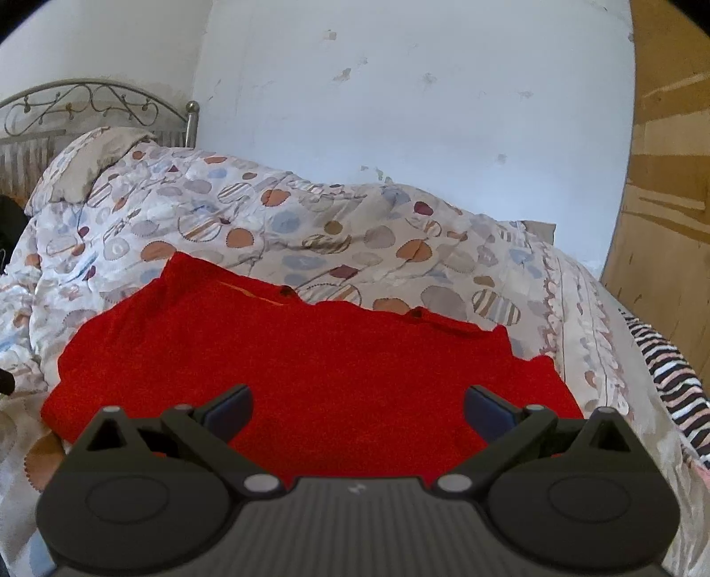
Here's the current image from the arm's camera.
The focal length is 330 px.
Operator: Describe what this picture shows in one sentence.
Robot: A red garment lies spread out on a bed covered with a patterned quilt, with the dark jaws of a gripper in the foreground and a worn white wall behind.
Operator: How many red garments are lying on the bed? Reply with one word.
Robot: One
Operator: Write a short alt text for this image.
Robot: A gripper facing a red garment laid on a bed with a spotted quilt.
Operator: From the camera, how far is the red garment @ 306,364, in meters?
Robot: 0.262 metres.
